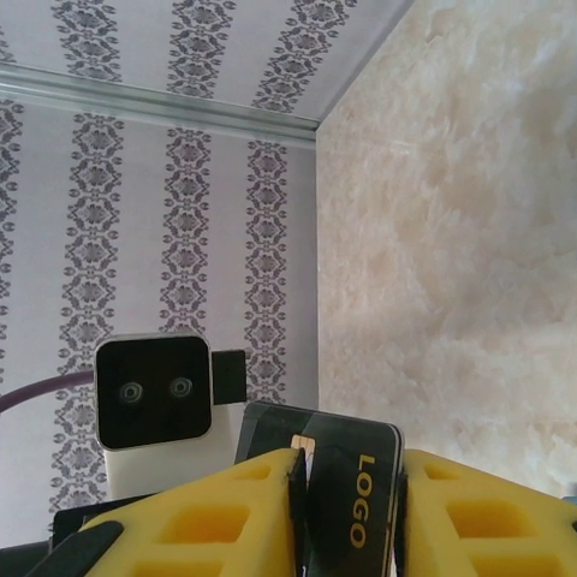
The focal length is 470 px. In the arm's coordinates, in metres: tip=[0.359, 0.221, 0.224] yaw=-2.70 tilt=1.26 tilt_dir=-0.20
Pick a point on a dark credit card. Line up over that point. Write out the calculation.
Dark credit card: pixel (366, 463)
Going straight down, the gripper lands at: (350, 472)
Error right in the image ~ 0.011 m
Error up in the image ~ 0.004 m
Image right, in the arm's axes = (cos(yaw), sin(yaw)) = (cos(-2.70), sin(-2.70)) = (-0.904, -0.427)
Image up, in the arm's axes = (-sin(yaw), cos(yaw)) = (0.427, -0.904)
Move = error right * image right + error up * image up = 0.011 * (-0.904, -0.427) + 0.004 * (0.427, -0.904) = (-0.008, -0.008) m
Target = tip + move = (0.359, 0.221) + (-0.008, -0.008) = (0.351, 0.213) m
Length of the move = sqrt((-0.008)**2 + (-0.008)**2) = 0.011 m
Lined up already (within 0.02 m)? 0.011 < 0.02, so yes
